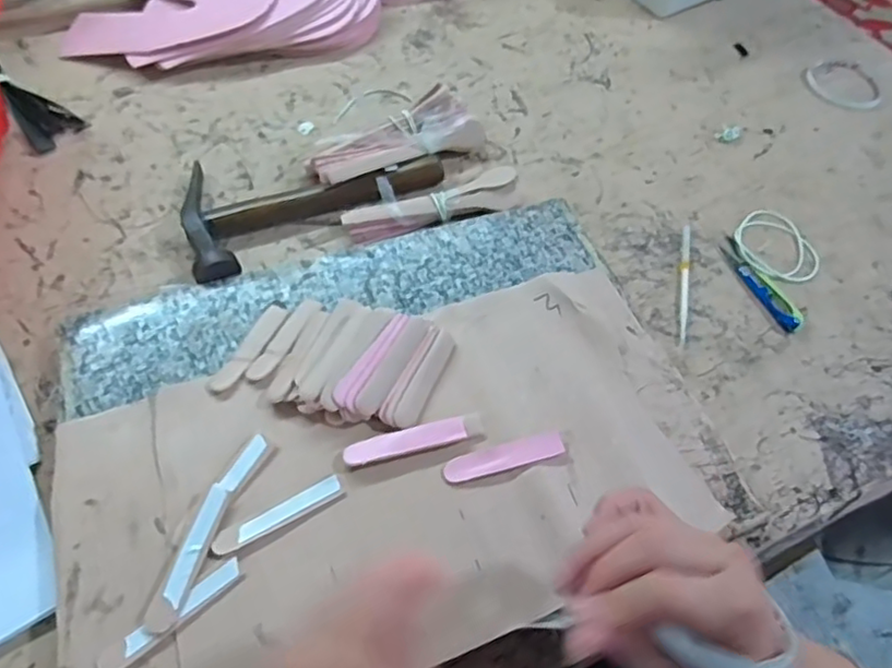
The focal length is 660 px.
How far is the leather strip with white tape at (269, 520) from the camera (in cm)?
39.6
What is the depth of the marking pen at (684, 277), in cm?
56.3
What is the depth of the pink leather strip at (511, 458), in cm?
42.9
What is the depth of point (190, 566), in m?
0.374
